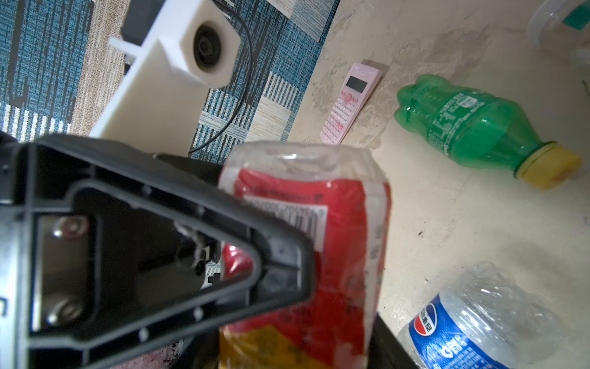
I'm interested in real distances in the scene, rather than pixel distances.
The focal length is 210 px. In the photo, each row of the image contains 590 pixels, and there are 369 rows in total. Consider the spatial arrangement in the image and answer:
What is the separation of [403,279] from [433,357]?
93 mm

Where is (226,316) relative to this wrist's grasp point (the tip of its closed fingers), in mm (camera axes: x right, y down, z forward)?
(-15, -19, -43)

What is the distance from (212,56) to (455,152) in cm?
21.9

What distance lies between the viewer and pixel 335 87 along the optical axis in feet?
1.571

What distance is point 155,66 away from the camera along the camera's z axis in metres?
0.093

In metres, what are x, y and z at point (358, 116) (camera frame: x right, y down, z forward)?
(0.125, -0.117, 0.390)

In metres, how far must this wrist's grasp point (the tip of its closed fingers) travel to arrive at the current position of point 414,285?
0.214

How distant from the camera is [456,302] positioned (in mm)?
168

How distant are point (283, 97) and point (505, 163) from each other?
1.910ft

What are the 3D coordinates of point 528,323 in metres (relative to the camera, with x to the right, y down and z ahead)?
(0.157, 0.087, 0.137)

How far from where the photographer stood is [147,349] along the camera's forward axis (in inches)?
2.05

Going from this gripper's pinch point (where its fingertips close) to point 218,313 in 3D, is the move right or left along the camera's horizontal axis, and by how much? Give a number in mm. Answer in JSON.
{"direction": "left", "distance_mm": 18}

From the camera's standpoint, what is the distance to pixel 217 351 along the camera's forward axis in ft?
0.221

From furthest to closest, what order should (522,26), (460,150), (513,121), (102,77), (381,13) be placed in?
1. (102,77)
2. (381,13)
3. (522,26)
4. (460,150)
5. (513,121)

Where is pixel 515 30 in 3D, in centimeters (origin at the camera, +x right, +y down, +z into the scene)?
(23.6, -15.0, 21.8)

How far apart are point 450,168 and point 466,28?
17.3cm

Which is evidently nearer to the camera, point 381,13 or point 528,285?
point 528,285

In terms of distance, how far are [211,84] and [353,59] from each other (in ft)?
1.402

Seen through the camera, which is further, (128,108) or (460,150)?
(460,150)

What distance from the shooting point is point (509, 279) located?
0.178 m

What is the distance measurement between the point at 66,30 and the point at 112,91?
0.402 feet

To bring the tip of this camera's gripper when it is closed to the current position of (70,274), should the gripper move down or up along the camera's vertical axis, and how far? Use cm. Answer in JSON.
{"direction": "up", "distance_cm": 2.6}

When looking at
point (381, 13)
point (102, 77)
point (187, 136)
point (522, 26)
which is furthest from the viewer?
point (102, 77)

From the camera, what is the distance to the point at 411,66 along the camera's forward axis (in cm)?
31.8

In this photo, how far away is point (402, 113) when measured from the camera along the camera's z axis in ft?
0.822

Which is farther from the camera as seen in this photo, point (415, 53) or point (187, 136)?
point (415, 53)

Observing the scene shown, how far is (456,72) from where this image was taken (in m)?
0.259
